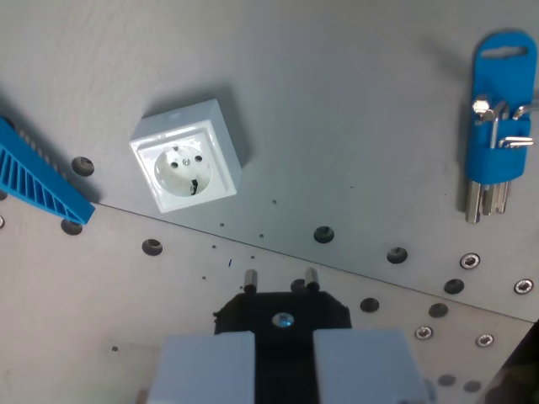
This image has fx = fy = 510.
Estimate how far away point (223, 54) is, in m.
0.375
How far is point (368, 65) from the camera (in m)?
0.379
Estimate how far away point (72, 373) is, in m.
0.533
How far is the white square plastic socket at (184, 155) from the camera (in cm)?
38.4
